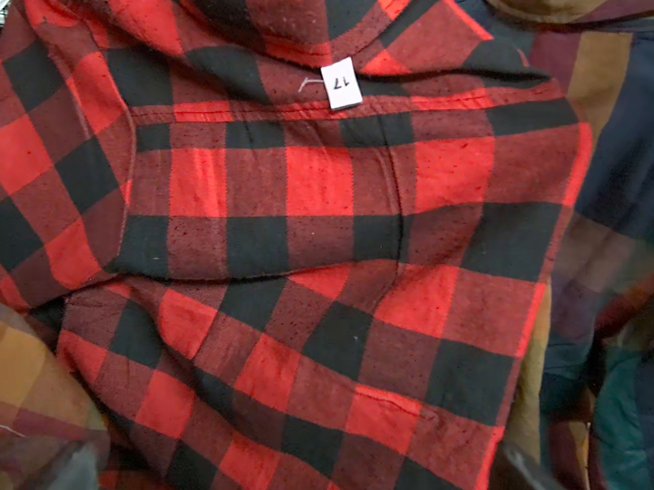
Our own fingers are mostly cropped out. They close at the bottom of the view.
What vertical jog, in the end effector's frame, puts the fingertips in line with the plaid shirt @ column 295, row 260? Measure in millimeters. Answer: down by 51
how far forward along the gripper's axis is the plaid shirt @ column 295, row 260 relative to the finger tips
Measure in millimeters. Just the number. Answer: 165
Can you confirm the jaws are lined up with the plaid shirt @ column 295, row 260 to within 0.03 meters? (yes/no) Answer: No.
